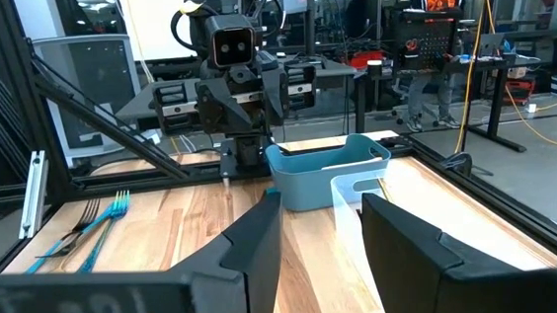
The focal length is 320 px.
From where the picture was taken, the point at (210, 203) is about 58.9 cm away.
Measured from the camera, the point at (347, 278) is 39.4 cm away.
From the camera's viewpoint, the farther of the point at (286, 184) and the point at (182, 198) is the point at (182, 198).
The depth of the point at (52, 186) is 61.4 cm.
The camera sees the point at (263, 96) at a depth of 34.8 cm.
